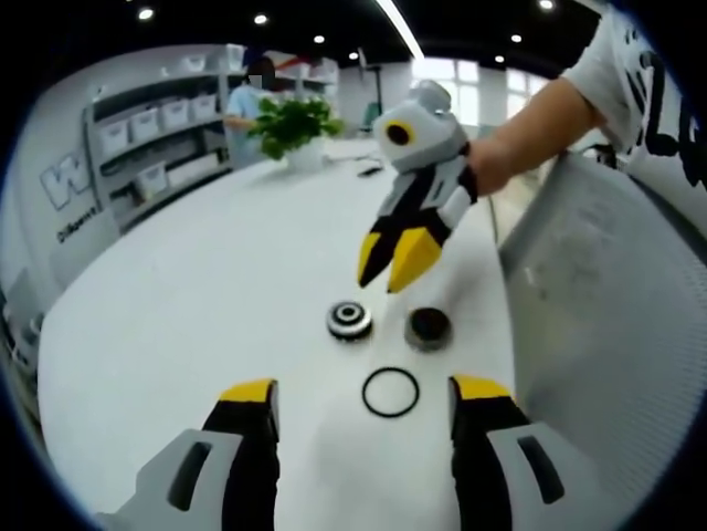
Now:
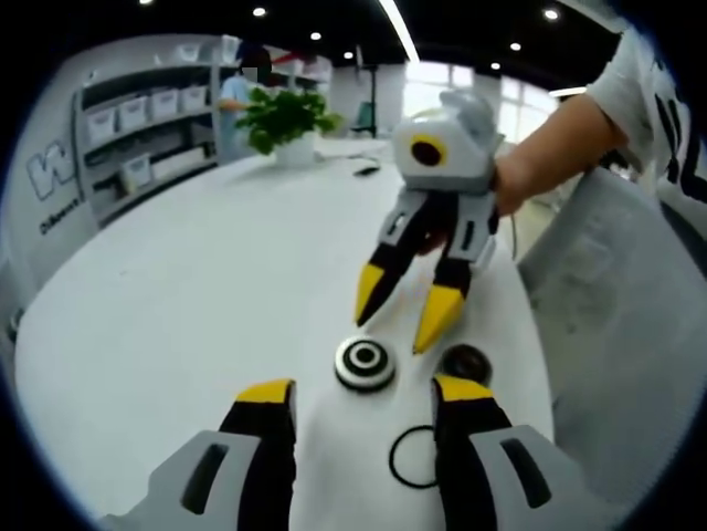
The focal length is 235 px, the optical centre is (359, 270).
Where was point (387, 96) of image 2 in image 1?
[393, 95]
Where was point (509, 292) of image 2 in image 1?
[485, 270]
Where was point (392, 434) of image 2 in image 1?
[367, 370]
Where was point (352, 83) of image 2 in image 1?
[358, 84]
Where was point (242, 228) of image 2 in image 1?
[258, 226]
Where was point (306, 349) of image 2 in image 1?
[307, 312]
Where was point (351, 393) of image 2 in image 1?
[338, 341]
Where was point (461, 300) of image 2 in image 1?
moved
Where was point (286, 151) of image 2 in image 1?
[296, 156]
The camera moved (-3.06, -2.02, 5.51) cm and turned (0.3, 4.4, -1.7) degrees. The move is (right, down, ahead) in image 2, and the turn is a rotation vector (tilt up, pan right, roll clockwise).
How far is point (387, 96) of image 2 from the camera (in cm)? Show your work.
In image 1: (393, 95)
Lens distortion: too large to triangulate
Depth ≈ 378.2 cm
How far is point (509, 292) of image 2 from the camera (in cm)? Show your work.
In image 1: (485, 270)
Lens distortion: too large to triangulate
Depth ≈ 23.0 cm
